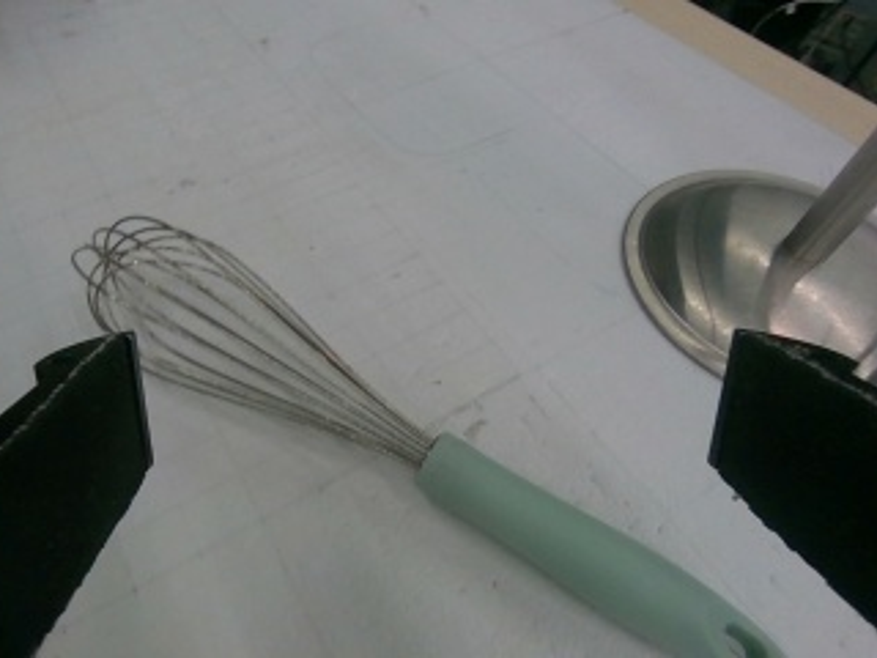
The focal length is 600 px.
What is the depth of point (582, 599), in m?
0.195
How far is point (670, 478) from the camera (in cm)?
22.3
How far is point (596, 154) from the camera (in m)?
0.333
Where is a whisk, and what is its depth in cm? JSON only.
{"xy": [228, 344], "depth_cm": 25.9}
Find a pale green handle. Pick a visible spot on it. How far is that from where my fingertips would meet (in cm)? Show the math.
Where the fingertips would meet: at (411, 363), depth ≈ 11.2 cm
Pale green handle: at (604, 568), depth ≈ 18.8 cm
Forward = object depth − fingertip depth = 18.8 − 11.2 = 7.6 cm
Right of the fingertips ≈ 6.7 cm
Down from the fingertips ≈ 7.0 cm
Total distance = √(forward² + right² + down²) = √(7.6² + 6.7² + 7.0²) = 12.3 cm
